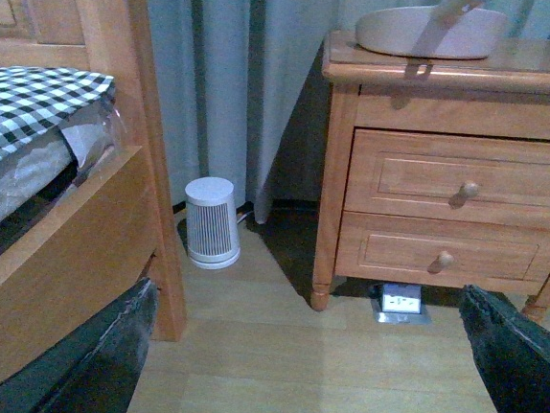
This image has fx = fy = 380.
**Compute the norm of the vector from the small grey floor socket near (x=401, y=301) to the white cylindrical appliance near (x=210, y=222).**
My estimate is 45.1 centimeters.

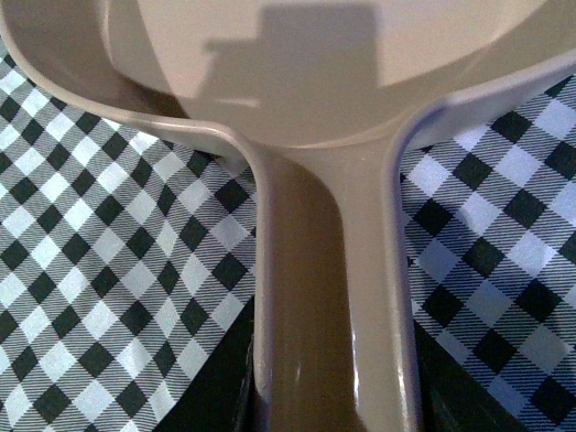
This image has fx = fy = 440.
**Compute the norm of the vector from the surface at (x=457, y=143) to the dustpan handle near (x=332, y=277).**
My estimate is 8.9 centimeters.

